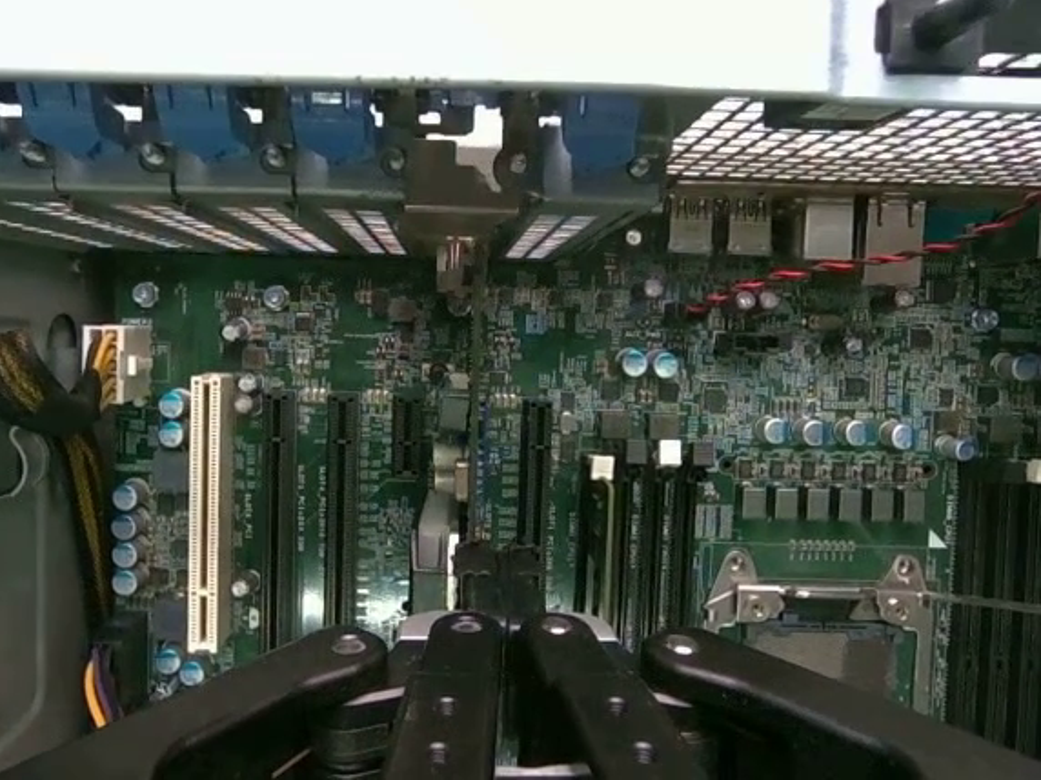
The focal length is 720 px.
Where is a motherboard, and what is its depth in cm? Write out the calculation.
Position in the image: (743, 466)
Edge pixels: (116, 452), (988, 474)
Span in the image = sqrt((988 - 116)^2 + (474 - 452)^2) = 872 px
True span: about 28.2 cm
Depth = focal length * true span / span in the image = 720 * 28.2 / 872 = 23.3 cm
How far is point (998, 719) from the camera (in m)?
0.234
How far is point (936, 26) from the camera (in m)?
0.077
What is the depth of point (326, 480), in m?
0.231
